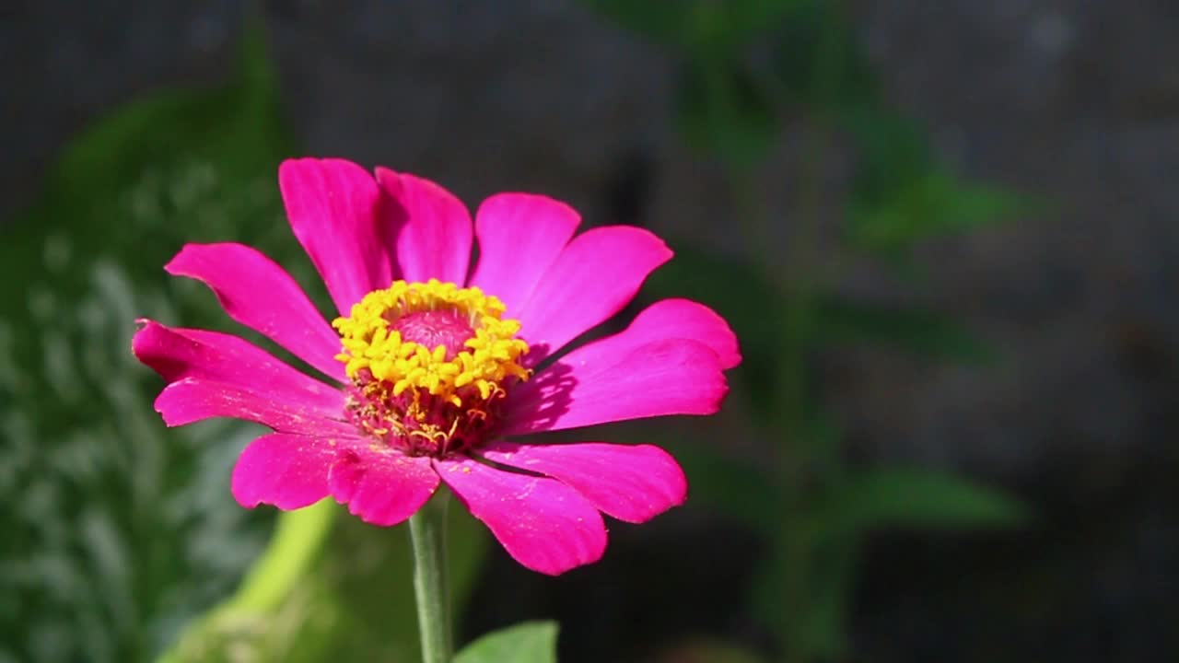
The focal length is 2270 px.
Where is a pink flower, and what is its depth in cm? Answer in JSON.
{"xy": [443, 362], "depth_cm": 24.7}
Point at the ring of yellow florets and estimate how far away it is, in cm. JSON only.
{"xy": [424, 373], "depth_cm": 24.4}
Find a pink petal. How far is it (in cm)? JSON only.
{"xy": [617, 385], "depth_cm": 24.4}
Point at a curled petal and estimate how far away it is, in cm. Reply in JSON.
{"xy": [604, 474], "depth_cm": 22.6}
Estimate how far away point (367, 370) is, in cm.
24.7
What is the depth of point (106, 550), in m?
0.384
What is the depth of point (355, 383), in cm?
24.9
